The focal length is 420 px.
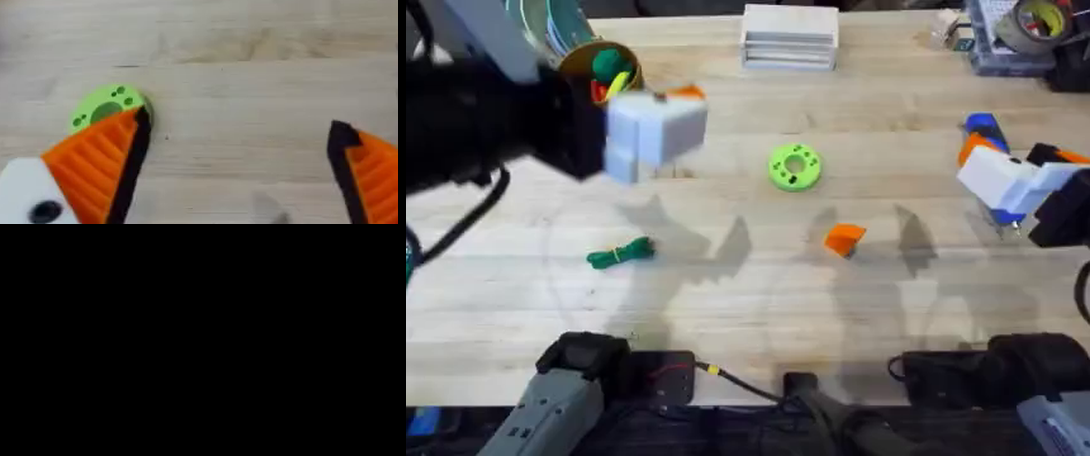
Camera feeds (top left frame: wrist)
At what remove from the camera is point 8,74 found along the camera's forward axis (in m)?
0.568

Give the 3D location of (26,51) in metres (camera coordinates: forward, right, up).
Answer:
(0.578, -0.226, 0.081)

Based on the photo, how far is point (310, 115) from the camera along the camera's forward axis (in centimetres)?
41.4

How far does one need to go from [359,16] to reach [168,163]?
26.0 centimetres

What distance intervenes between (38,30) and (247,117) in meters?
0.329

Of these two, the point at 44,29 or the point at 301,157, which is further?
the point at 44,29

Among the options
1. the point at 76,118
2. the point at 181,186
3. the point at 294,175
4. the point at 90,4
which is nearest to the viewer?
the point at 294,175

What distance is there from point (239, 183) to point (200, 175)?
41mm

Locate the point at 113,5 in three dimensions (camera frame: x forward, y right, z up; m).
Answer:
(0.571, -0.113, 0.143)

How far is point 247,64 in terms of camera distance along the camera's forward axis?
0.464 metres

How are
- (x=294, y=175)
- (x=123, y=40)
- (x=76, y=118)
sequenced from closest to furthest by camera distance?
(x=294, y=175)
(x=76, y=118)
(x=123, y=40)

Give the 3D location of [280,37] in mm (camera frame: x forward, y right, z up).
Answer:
(467, 92, 84)

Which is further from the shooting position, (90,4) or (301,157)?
(90,4)

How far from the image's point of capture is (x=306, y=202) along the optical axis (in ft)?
1.238

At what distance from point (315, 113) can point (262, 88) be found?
64 millimetres

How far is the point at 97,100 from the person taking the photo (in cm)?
47.7

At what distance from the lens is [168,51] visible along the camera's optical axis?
1.661 feet

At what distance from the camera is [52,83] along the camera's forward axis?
0.537m

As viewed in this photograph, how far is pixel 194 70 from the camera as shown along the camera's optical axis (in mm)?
482

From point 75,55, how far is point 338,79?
0.325 m

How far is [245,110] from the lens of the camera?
0.439 m

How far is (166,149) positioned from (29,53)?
256 mm

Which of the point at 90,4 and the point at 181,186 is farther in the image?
the point at 90,4
